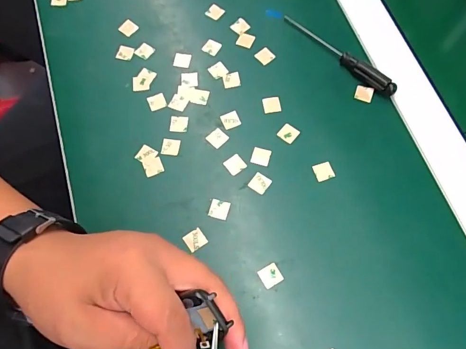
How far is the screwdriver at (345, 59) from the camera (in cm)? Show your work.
Edge pixels: (285, 20), (396, 91)
Real span across the line of sight ≈ 12.6 cm
Span in the image = sqrt((396 - 285)^2 + (91 - 20)^2) = 132 px
Focal length ≈ 360 px
Depth = focal length * real span / span in the image = 360 * 12.6 / 132 = 34.4 cm
